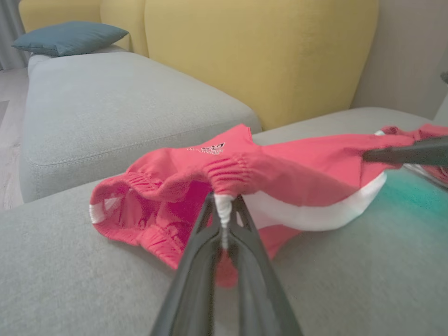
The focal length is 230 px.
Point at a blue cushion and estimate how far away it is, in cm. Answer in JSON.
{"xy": [69, 37], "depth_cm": 117.7}
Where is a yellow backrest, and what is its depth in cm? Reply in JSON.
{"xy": [251, 56], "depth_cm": 63.4}
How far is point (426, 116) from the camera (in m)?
0.657
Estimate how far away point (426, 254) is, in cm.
19.9
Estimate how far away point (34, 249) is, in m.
0.203
